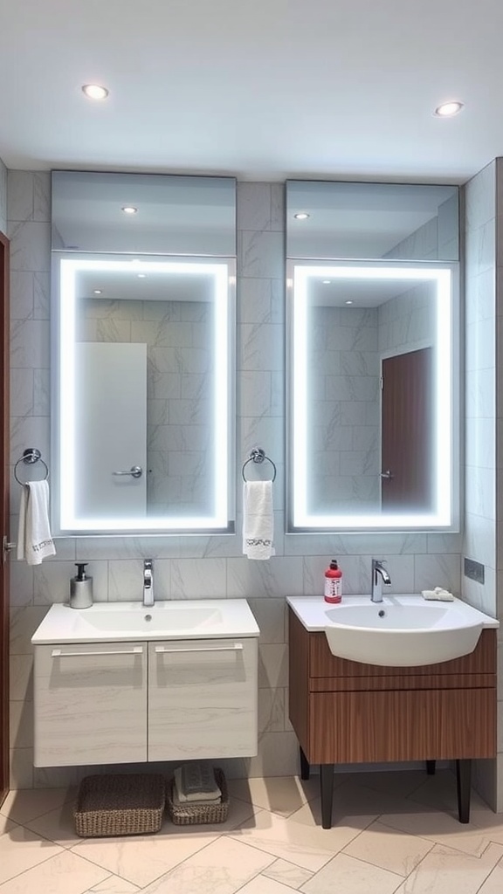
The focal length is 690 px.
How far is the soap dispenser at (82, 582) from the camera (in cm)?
277.0
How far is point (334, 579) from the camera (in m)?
2.854
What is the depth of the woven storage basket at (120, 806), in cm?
252.3
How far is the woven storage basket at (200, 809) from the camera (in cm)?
256.2
